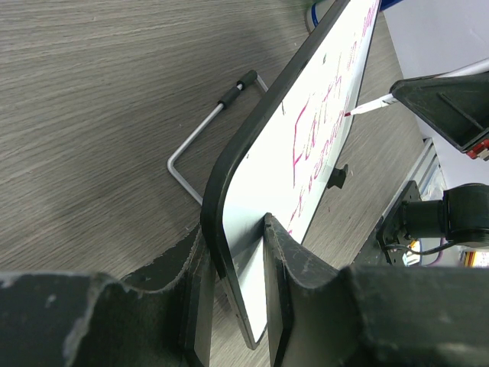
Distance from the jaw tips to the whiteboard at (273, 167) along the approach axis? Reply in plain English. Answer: Roughly 1.1 cm.
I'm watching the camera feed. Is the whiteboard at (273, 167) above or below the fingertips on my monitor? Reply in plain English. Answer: In the picture, the whiteboard at (273, 167) is above the fingertips.
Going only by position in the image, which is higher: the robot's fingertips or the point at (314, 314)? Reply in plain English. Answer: In the image, the robot's fingertips appear higher than the point at (314, 314).
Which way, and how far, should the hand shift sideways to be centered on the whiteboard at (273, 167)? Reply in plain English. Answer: My estimate is 1.6 cm right.
